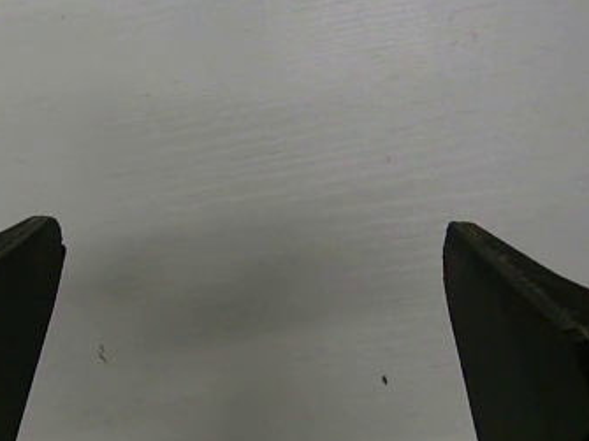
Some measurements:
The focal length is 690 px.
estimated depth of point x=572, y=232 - 28.7cm
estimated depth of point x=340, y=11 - 25.6cm
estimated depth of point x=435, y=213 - 27.9cm
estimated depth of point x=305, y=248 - 27.8cm
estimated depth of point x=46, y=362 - 28.0cm
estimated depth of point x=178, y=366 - 28.6cm
